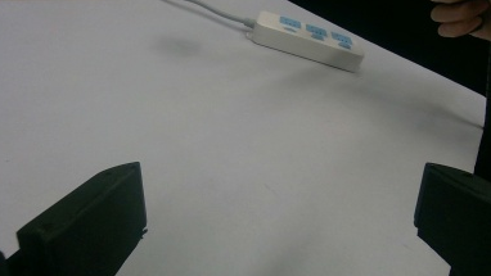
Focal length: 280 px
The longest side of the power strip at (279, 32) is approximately 164 mm.
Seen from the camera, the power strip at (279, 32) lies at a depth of 393 mm.
